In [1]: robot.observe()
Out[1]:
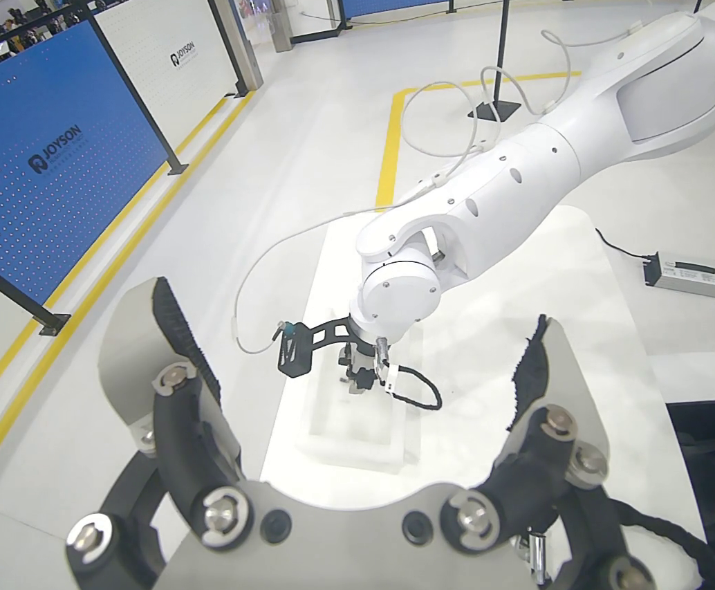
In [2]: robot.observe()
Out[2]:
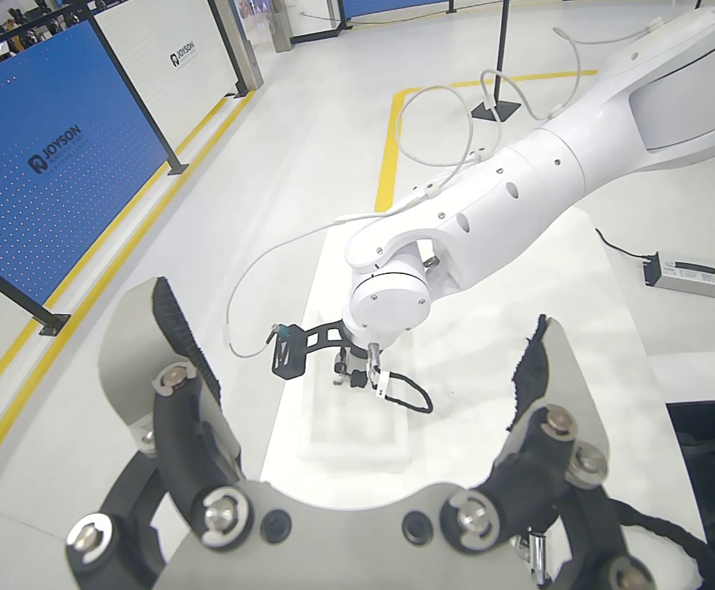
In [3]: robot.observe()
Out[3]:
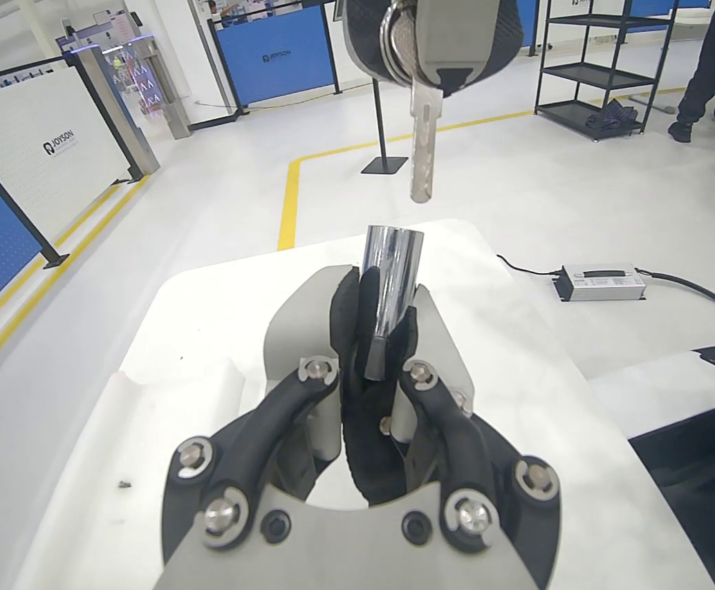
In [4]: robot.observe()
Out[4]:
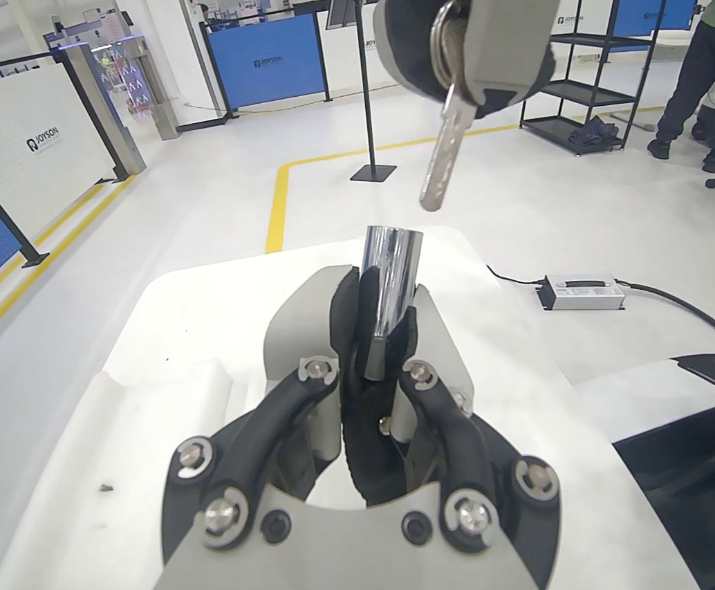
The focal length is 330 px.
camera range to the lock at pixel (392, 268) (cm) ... 12
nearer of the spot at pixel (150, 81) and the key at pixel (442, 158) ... key at pixel (442, 158)
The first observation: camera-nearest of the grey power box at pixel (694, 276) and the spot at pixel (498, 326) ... spot at pixel (498, 326)
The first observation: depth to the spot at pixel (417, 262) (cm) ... 31
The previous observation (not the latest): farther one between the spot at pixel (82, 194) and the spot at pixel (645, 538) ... spot at pixel (82, 194)
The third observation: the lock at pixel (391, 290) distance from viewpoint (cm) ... 12
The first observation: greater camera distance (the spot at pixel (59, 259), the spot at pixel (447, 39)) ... spot at pixel (447, 39)
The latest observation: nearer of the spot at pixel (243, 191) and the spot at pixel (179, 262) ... spot at pixel (179, 262)
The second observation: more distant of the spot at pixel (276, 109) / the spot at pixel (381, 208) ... spot at pixel (276, 109)
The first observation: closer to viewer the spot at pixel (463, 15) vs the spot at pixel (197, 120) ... spot at pixel (197, 120)
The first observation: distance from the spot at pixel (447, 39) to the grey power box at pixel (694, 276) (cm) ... 357
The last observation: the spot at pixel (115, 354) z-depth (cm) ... 48
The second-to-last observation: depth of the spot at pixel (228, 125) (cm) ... 444
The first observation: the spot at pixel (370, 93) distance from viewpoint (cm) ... 293
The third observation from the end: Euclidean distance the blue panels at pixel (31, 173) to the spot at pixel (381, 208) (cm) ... 185
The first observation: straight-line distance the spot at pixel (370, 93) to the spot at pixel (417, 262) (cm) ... 317
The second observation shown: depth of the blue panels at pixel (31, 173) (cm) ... 157
